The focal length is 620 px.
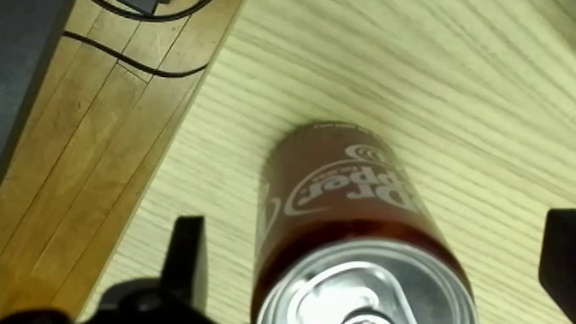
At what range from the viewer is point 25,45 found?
212 millimetres

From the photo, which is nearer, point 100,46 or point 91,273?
point 100,46

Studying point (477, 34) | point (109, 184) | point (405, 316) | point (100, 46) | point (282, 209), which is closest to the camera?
point (405, 316)

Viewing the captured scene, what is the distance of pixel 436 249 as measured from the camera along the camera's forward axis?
5.83 inches

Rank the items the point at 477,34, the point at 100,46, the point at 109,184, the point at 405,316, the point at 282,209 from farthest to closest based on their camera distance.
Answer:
1. the point at 109,184
2. the point at 100,46
3. the point at 477,34
4. the point at 282,209
5. the point at 405,316

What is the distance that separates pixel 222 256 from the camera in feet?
0.849

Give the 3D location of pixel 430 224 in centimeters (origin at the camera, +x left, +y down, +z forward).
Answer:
(-3.7, 1.6, 16.2)

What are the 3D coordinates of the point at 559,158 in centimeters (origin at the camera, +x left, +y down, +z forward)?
(-10.5, -0.1, 24.9)

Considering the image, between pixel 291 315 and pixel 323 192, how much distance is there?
36mm

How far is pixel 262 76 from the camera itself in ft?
0.774

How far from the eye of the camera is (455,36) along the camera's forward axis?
0.764ft

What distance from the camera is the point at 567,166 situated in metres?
0.249

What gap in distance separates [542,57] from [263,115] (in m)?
0.105

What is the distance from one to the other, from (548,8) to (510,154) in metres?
0.055

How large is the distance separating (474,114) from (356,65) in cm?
4.9

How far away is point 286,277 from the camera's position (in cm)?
14.6

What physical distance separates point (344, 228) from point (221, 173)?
0.353ft

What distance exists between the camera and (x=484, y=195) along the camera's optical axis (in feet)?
0.829

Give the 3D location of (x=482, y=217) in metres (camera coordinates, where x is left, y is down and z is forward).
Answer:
(-0.078, 0.022, 0.256)

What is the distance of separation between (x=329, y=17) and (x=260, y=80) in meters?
0.034

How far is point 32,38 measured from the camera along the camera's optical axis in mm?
211

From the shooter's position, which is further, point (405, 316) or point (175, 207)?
point (175, 207)

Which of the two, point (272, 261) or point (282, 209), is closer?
point (272, 261)
